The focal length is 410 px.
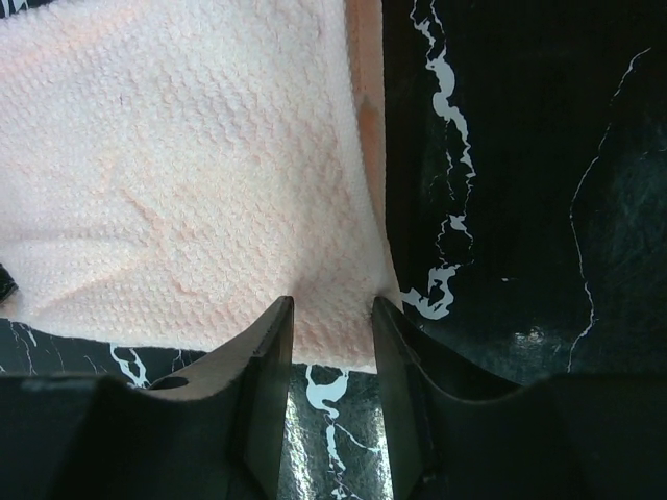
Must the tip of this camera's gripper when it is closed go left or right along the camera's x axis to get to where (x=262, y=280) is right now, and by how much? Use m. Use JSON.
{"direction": "left", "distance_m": 0.027}

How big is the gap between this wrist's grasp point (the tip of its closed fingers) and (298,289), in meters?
0.015

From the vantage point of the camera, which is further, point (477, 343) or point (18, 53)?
point (18, 53)

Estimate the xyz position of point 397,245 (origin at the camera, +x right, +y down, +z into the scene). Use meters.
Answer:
(0.021, -0.003, 0.144)

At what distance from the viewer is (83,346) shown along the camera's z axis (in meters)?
0.249

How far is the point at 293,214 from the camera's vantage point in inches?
5.65

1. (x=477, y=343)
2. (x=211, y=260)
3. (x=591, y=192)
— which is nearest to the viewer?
(x=591, y=192)

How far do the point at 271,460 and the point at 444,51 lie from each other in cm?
12.2

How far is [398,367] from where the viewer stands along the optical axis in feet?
0.308

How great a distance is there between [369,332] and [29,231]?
0.603 feet

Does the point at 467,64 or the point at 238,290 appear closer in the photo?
the point at 467,64

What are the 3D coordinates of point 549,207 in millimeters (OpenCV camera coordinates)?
(63, -14, 121)

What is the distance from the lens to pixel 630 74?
10.3 centimetres

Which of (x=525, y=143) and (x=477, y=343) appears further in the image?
(x=477, y=343)

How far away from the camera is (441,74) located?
0.120m

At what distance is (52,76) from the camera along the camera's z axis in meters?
0.169

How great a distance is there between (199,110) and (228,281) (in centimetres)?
6.5

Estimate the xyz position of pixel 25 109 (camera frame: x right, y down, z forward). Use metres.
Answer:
(-0.140, -0.065, 0.180)

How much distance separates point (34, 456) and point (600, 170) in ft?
0.433

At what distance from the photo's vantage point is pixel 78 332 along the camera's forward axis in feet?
0.690

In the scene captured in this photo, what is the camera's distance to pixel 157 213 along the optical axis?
0.168m

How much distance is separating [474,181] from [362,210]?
3.6cm

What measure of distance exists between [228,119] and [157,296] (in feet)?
0.291

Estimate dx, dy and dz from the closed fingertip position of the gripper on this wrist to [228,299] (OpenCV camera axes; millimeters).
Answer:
(-43, -1, 18)

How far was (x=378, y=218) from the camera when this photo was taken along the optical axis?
0.442 feet

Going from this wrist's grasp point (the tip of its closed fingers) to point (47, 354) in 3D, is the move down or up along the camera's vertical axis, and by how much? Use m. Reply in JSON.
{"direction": "down", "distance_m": 0.048}

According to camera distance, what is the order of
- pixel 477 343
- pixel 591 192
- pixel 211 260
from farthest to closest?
pixel 211 260 → pixel 477 343 → pixel 591 192
